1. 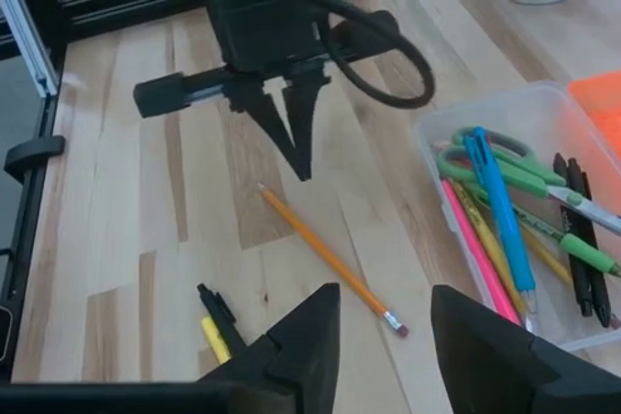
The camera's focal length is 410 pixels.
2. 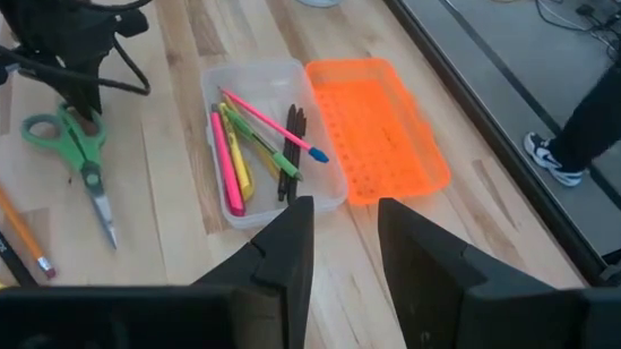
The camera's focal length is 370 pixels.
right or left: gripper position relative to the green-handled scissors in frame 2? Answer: Right.
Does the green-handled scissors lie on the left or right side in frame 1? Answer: Right.
